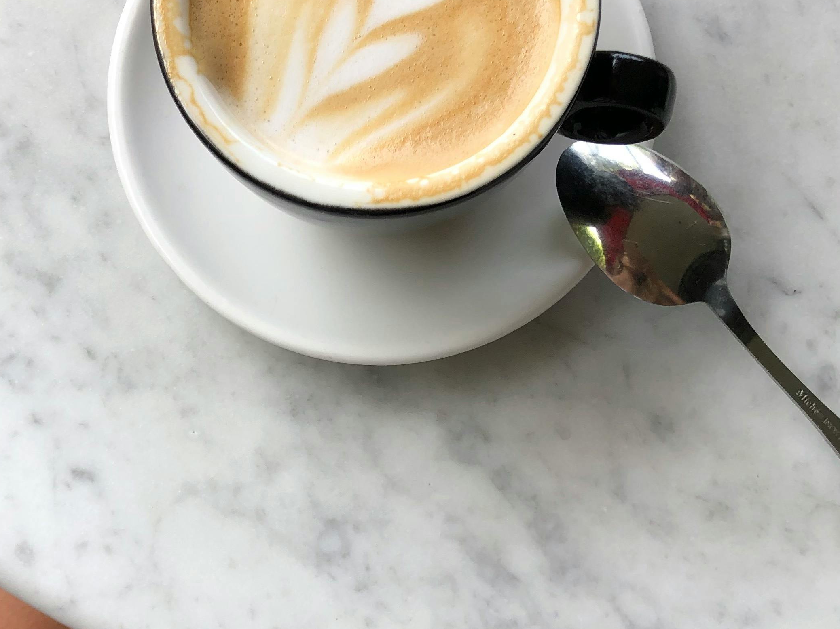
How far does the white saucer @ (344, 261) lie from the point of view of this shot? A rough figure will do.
389 millimeters
